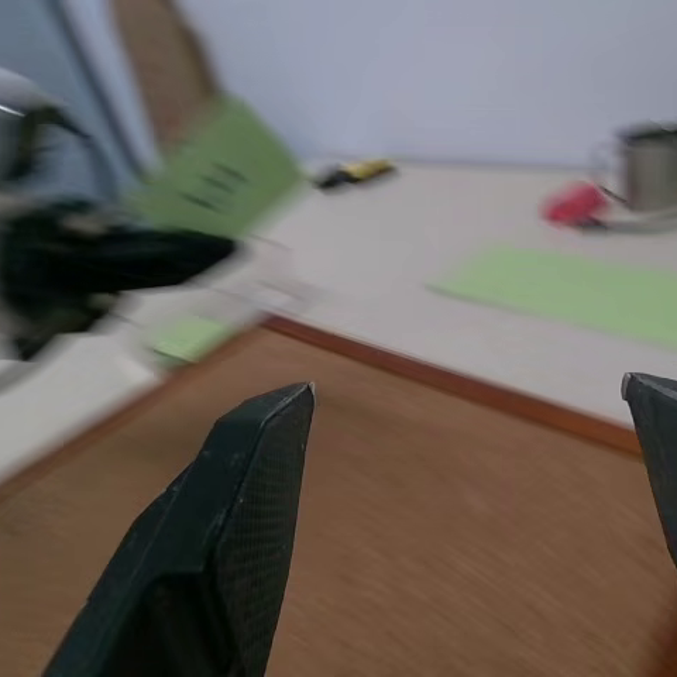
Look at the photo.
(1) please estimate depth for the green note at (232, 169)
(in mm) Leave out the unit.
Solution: 262
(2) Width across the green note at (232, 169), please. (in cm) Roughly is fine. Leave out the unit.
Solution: 6
